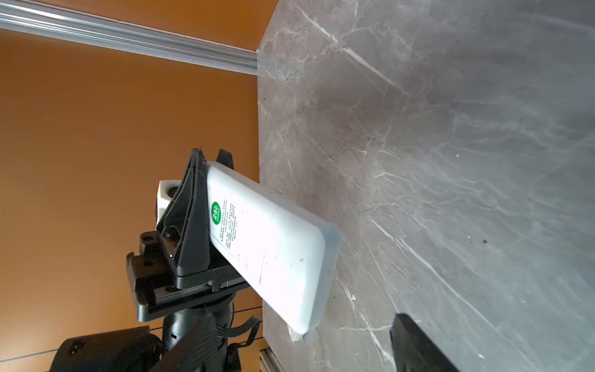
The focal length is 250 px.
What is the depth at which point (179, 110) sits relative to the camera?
62.6 centimetres

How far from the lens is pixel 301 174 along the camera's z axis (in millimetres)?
415

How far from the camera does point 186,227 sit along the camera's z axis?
0.178 meters

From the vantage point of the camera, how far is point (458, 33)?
0.561 ft

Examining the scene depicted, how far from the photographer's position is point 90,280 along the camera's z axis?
0.536 meters

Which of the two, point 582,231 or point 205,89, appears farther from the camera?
point 205,89

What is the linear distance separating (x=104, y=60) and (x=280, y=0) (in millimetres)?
413

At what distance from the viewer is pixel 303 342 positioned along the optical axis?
16.10 inches

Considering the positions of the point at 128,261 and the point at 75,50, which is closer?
the point at 128,261

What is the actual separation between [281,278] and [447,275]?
12.8 centimetres

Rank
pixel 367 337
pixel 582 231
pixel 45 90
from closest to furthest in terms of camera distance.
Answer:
1. pixel 582 231
2. pixel 367 337
3. pixel 45 90

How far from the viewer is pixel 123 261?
0.560 meters

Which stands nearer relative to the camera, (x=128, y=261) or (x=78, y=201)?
(x=128, y=261)

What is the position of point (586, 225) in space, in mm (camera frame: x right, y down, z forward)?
(136, 17, 115)

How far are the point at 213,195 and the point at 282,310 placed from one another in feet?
0.295

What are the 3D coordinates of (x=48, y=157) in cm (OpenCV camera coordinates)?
(-51.0, -5.5, 52.2)

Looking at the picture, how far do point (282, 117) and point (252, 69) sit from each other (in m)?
0.289

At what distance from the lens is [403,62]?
0.708ft

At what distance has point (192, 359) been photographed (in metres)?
0.078

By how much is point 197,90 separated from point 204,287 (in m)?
0.577

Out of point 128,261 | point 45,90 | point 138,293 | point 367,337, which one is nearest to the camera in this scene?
point 138,293

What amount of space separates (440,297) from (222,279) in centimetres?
16.3

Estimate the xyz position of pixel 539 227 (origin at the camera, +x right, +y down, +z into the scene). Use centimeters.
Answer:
(12.9, 2.1, 13.0)
